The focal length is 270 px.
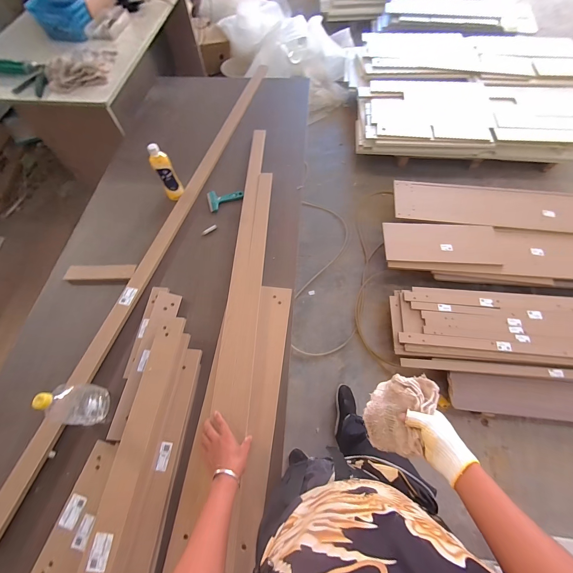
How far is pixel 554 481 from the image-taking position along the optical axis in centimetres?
115.6

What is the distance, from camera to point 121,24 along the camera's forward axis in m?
1.293

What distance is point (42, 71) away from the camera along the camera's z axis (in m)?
1.108

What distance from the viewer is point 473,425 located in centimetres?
123.6

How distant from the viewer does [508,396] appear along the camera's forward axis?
125.7 centimetres

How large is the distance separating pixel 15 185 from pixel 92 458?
90.52 inches

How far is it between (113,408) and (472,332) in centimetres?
146.0

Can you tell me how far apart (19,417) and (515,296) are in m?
1.959

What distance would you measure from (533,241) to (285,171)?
4.472 feet

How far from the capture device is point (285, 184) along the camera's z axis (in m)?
1.058

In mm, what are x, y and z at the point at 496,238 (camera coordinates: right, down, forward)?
(1128, -255, 1440)

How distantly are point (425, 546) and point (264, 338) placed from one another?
57.5 cm

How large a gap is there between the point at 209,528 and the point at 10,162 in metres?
2.688

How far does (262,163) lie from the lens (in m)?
1.112

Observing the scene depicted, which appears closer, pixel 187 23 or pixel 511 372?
pixel 511 372

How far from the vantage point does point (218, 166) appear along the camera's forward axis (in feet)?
3.721

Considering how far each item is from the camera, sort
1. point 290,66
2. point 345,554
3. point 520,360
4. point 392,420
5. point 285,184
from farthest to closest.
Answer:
point 290,66
point 520,360
point 285,184
point 392,420
point 345,554

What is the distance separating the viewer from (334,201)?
1863 mm

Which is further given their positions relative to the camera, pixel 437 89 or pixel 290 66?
pixel 290 66

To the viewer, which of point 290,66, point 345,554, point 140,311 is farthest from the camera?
point 290,66

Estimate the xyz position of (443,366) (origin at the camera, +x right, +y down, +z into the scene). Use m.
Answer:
(0.733, 0.372, 1.250)

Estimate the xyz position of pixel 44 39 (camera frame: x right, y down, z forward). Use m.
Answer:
(-1.190, -1.211, 1.317)

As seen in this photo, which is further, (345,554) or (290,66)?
(290,66)
